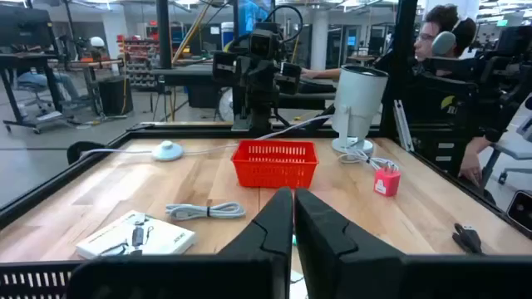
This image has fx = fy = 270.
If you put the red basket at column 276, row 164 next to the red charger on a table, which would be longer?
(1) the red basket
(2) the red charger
(1) the red basket
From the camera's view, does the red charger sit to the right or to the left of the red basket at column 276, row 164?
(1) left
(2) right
(2) right
